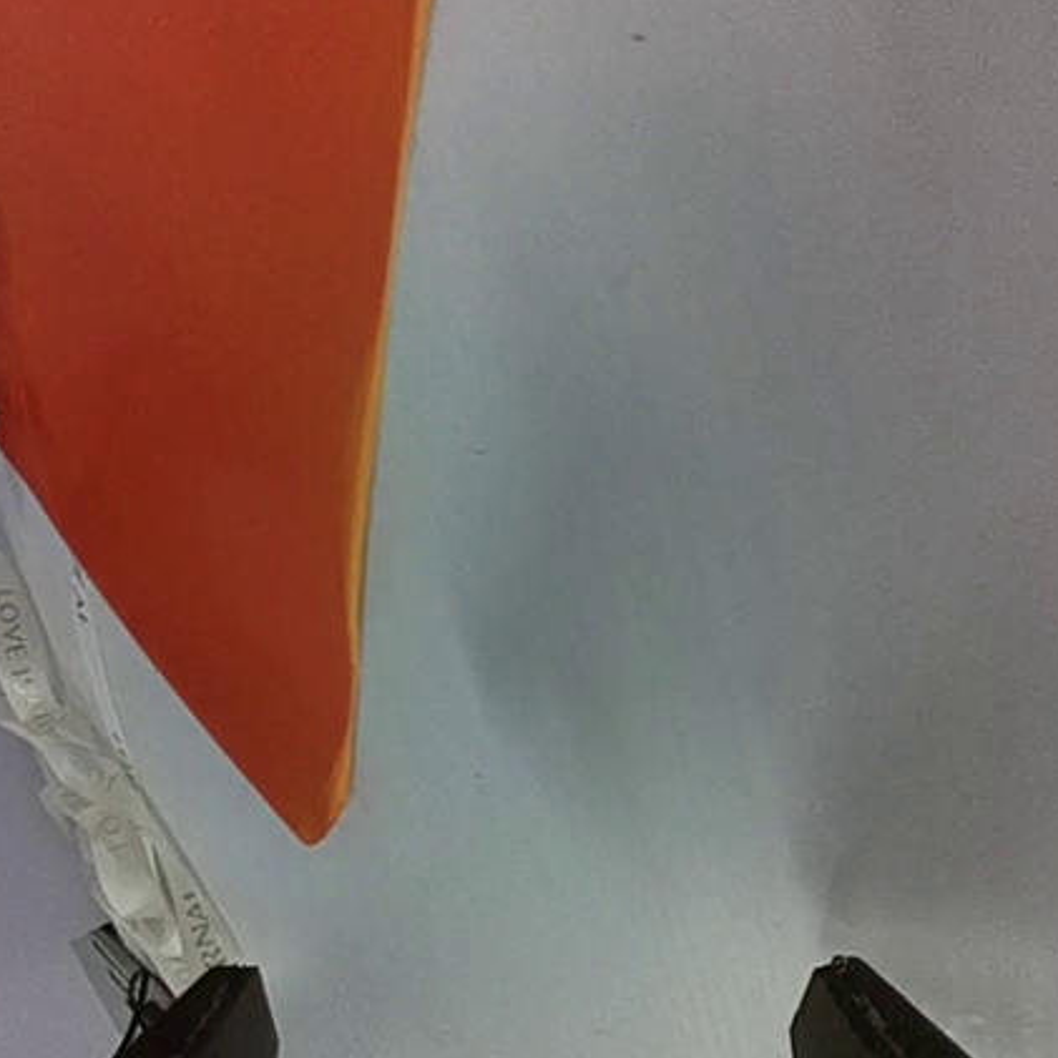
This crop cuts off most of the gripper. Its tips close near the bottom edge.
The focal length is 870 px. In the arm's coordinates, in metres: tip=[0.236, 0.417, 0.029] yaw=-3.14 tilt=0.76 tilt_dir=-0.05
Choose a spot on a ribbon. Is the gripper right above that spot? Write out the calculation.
Ribbon: pixel (74, 752)
Spot straight below the gripper: (704, 875)
Gap right in the image ~ -0.292 m
Gap up in the image ~ -0.123 m, ignoring height (the point only appears above the landing spot because of the viewpoint)
Image right, in the arm's axes = (cos(yaw), sin(yaw)) = (cos(-3.14), sin(-3.14)) = (-1.000, -0.002)
Image up, in the arm's axes = (-sin(yaw), cos(yaw)) = (0.002, -1.000)
Move = gap right * image right + gap up * image up = -0.292 * (-1.000, -0.002) + (-0.123) * (0.002, -1.000) = (0.292, 0.124) m
Goal = tip + move = (0.236, 0.417) + (0.292, 0.124) = (0.528, 0.541) m
Distance to move = sqrt(0.292**2 + 0.124**2) = 0.317 m
Lined up (within 0.02 m)? 0.317 >= 0.02, so no
